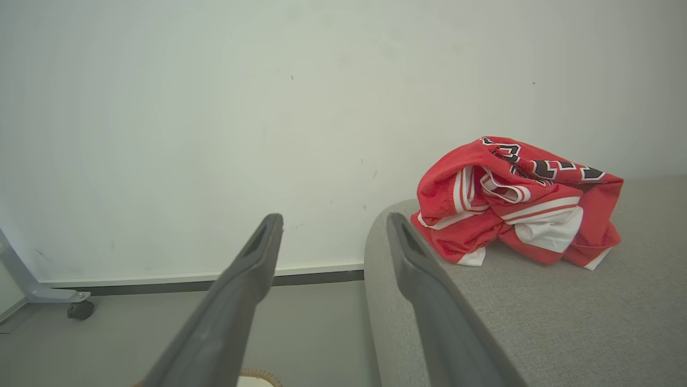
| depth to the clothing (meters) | 0.286 |
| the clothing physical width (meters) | 0.143 |
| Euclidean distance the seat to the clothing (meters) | 0.128 |
